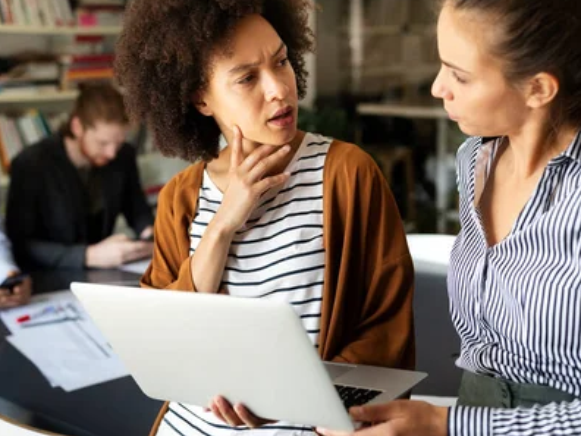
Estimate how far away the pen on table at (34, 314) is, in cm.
234.4
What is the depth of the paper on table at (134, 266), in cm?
279.5
